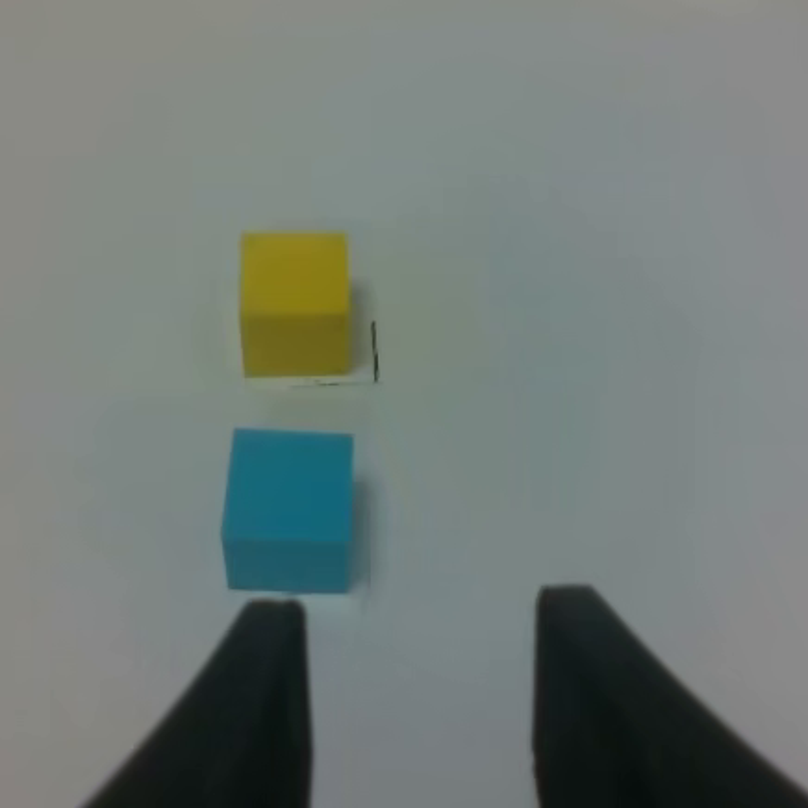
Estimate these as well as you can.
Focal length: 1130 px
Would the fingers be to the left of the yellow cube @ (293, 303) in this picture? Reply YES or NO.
NO
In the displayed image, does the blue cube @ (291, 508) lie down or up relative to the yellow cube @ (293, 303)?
down
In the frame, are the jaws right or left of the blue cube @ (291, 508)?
right
